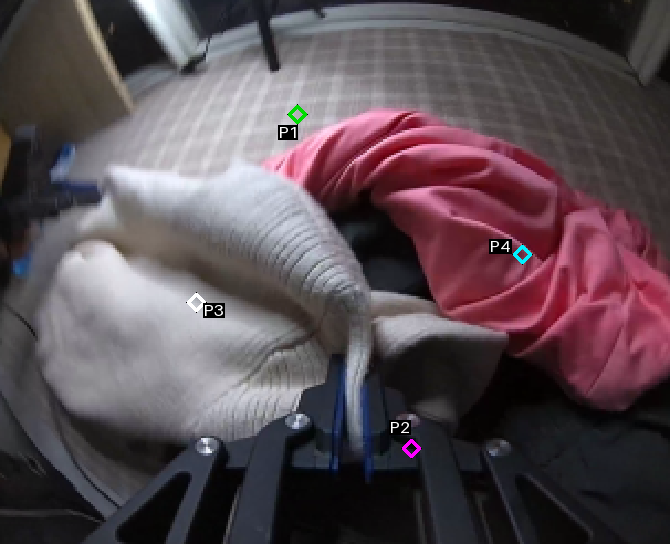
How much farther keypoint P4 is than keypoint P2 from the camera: 5.9 cm.
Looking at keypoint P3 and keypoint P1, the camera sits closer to keypoint P3.
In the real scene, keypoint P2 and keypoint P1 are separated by 27.0 cm, point to point.
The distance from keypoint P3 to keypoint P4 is 16.5 cm.
